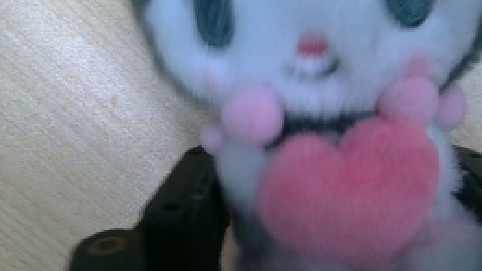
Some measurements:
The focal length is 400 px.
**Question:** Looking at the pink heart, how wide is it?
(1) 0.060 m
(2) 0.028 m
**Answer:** 2

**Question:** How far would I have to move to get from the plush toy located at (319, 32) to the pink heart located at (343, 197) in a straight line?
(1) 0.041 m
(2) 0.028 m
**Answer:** 2

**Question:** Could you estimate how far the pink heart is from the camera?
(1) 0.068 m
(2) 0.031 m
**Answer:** 1

